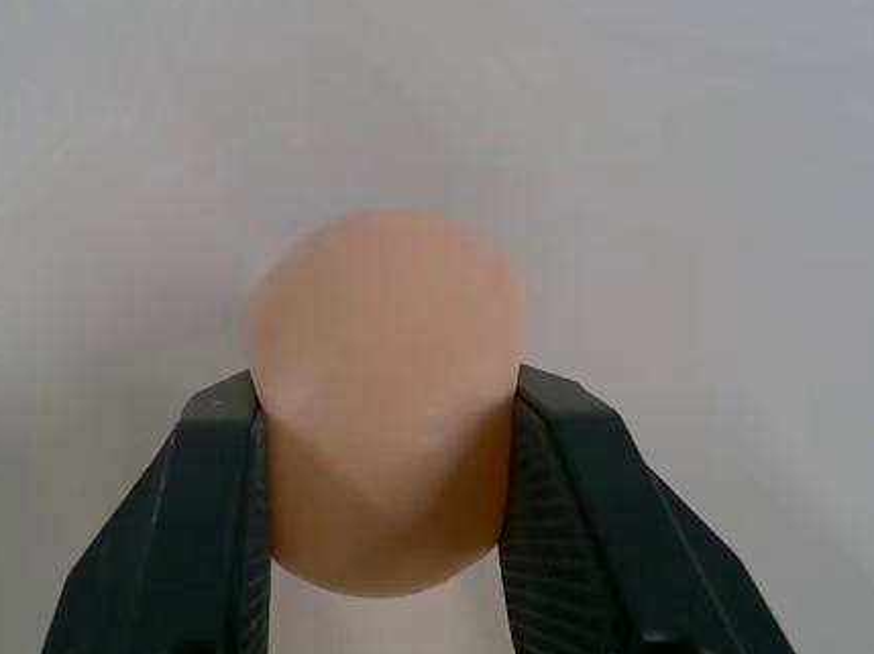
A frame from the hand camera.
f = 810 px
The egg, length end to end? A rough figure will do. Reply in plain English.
It measures roughly 0.04m.
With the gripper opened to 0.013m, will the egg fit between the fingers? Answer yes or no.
no
